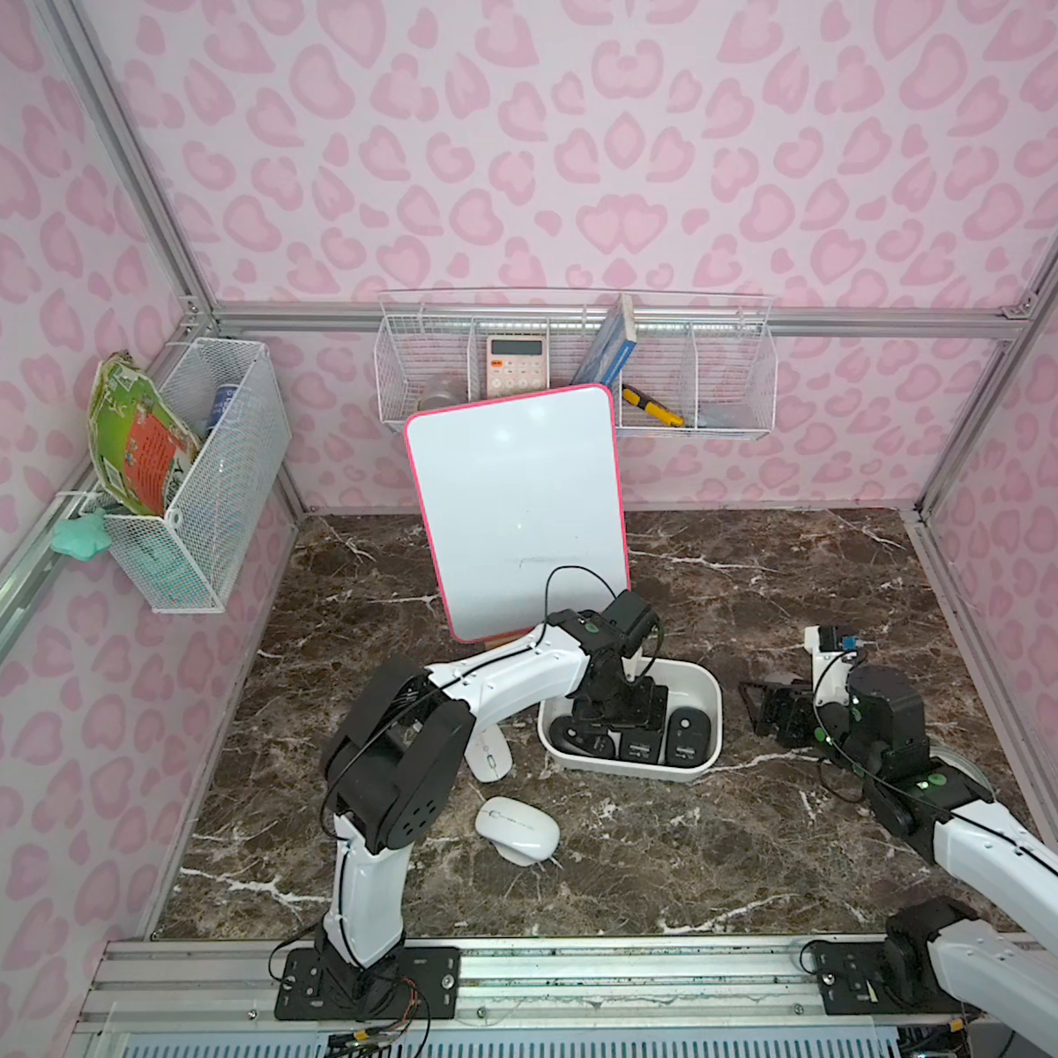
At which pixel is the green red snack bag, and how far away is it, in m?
(140, 444), 0.756 m
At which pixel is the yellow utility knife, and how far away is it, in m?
(656, 410), 1.001 m
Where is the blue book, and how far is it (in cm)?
(610, 350), 89.2 cm
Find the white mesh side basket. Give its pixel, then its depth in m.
(191, 559), 0.747 m
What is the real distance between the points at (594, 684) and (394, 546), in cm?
62.0
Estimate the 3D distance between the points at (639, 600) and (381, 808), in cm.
37.3
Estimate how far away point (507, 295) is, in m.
0.97
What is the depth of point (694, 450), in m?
1.19
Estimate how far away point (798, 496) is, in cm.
126.3
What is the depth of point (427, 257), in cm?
92.7
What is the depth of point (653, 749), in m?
0.91
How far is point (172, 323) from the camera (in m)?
0.91
